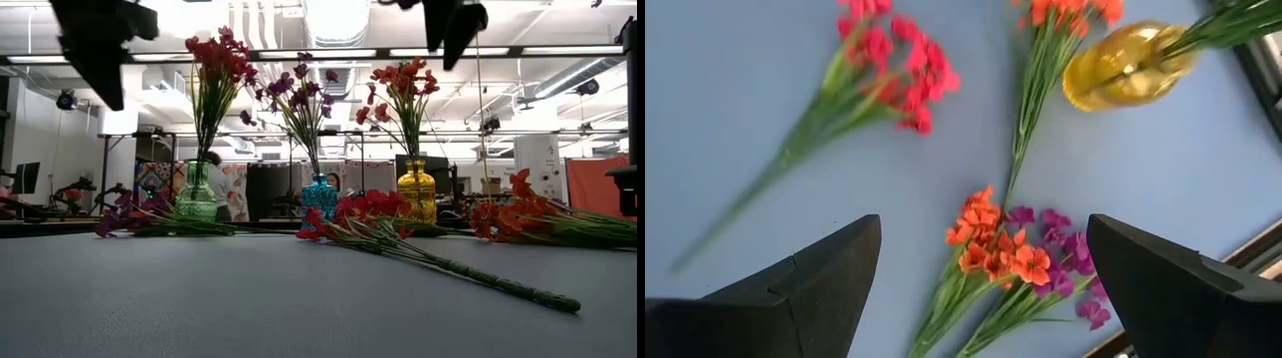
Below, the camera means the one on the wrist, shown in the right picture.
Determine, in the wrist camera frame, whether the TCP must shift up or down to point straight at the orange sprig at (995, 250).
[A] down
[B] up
[A] down
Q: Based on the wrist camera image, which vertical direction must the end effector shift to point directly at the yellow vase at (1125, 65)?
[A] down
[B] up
[B] up
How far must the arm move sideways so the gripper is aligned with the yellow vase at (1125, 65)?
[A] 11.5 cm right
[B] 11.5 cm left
[A] 11.5 cm right
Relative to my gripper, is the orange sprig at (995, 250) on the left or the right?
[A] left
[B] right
[B] right
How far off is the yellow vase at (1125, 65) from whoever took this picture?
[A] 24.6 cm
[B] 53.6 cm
[A] 24.6 cm
